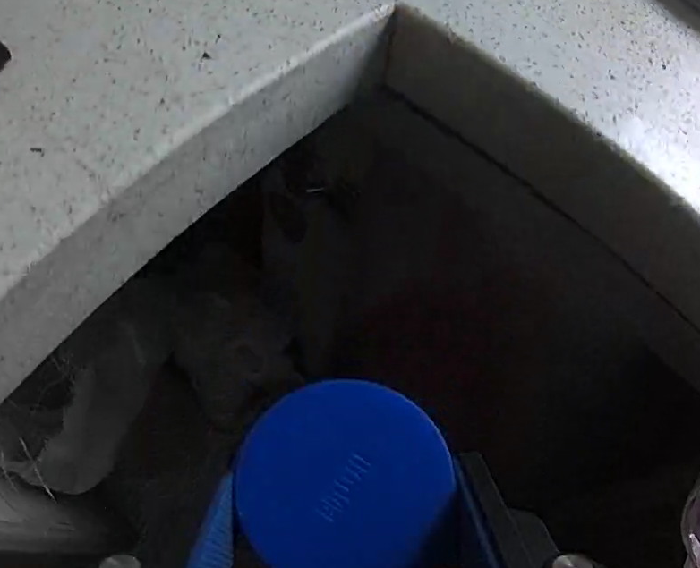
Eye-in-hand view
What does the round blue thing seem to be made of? plastic
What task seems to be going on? The gripper seems to be holding an item with a round blue top over a dark opening, perhaps to drop it in.
the depth at point 337,240? 443 mm
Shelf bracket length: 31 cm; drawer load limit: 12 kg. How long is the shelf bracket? The shelf bracket is 31 cm long.
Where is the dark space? below the speckled surface
